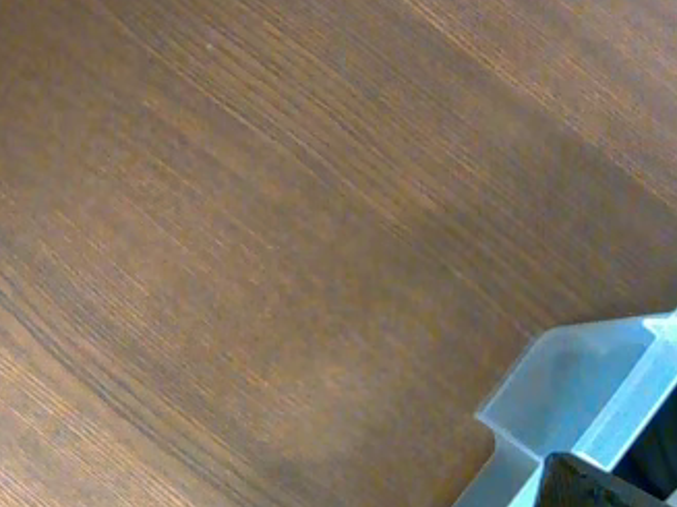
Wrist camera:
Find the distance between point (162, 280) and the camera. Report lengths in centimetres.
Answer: 34.6 centimetres.
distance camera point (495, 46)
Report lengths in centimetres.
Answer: 38.7 centimetres.
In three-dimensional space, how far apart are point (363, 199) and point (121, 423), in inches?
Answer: 6.9 inches.
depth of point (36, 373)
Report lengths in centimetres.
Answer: 33.1 centimetres.
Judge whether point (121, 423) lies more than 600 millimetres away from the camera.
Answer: No.
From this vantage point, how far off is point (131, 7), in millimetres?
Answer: 355 millimetres.
